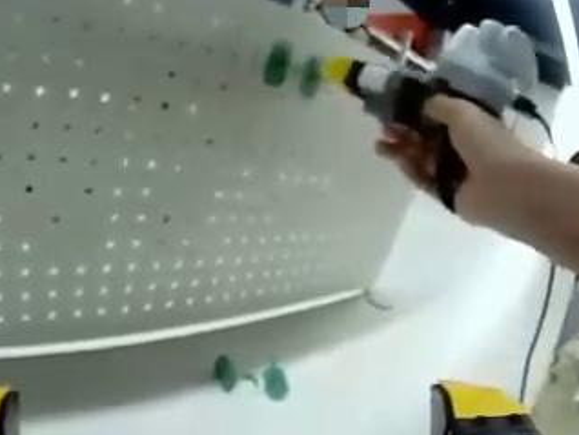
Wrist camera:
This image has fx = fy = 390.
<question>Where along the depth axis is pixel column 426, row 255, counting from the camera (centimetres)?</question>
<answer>101.1 centimetres.</answer>
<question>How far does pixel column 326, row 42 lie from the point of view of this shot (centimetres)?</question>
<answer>37.7 centimetres.</answer>
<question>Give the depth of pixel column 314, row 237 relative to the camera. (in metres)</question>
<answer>0.511 metres.</answer>
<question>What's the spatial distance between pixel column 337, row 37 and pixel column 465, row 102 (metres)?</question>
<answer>0.181 metres.</answer>
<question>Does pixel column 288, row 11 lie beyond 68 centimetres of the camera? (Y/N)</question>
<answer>N.</answer>
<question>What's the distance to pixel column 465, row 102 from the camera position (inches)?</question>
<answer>10.3 inches.</answer>
